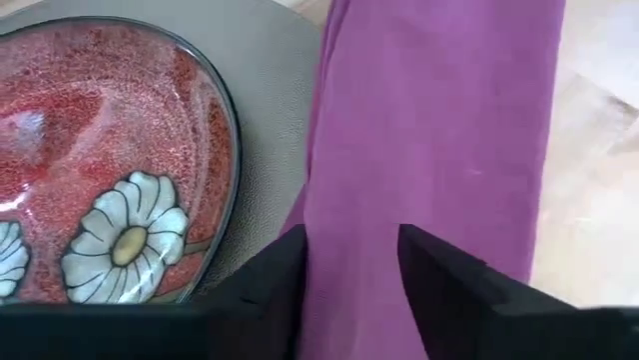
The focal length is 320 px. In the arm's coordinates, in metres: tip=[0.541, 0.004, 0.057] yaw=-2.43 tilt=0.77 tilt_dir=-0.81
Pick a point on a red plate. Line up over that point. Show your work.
Red plate: at (121, 144)
Going straight down, the gripper lands at: (349, 253)
Gap right in the image: about -0.126 m
Gap up in the image: about 0.064 m
Image right, in the arm's axes = (cos(yaw), sin(yaw)) = (cos(-2.43), sin(-2.43)) = (-0.757, -0.653)
Image up, in the arm's axes = (-sin(yaw), cos(yaw)) = (0.653, -0.757)
Move = gap right * image right + gap up * image up = -0.126 * (-0.757, -0.653) + 0.064 * (0.653, -0.757) = (0.137, 0.034) m
New position = tip + move = (0.541, 0.004) + (0.137, 0.034) = (0.678, 0.038) m
Length of the move = sqrt(0.137^2 + 0.034^2) = 0.141 m
Already lined up (within 0.02 m)? 0.141 >= 0.02, so no
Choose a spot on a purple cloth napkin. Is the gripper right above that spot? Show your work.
Purple cloth napkin: at (431, 115)
Going straight down, the gripper lands at: (349, 253)
Gap right in the image: about 0.046 m
Gap up in the image: about 0.073 m
Image right, in the arm's axes = (cos(yaw), sin(yaw)) = (cos(-2.43), sin(-2.43)) = (-0.757, -0.653)
Image up, in the arm's axes = (-sin(yaw), cos(yaw)) = (0.653, -0.757)
Move = gap right * image right + gap up * image up = 0.046 * (-0.757, -0.653) + 0.073 * (0.653, -0.757) = (0.013, -0.085) m
New position = tip + move = (0.541, 0.004) + (0.013, -0.085) = (0.554, -0.081) m
Length of the move = sqrt(0.013^2 + (-0.085)^2) = 0.086 m
Lined up (within 0.02 m)? 0.086 >= 0.02, so no
